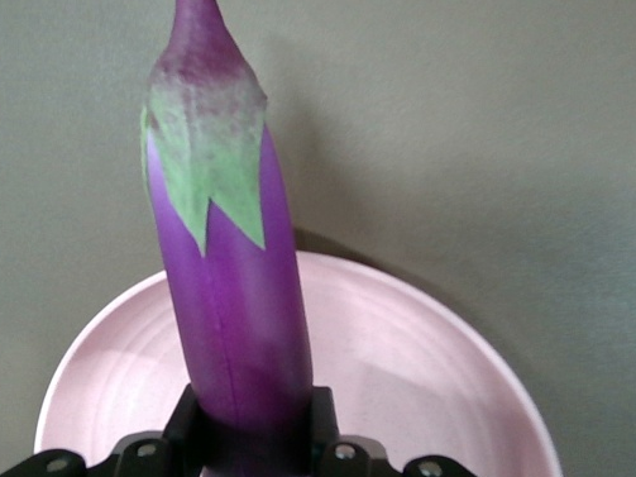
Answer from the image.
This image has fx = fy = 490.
distance the spot at pixel 623,473 to the spot at pixel 128,33 (metres): 0.250
distance the spot at pixel 336,244 to the spot at pixel 183,209 (metres): 0.082
distance the spot at pixel 4,206 to the spot at pixel 532,442 (metres): 0.223
the spot at pixel 4,206 observed depth (metres): 0.200
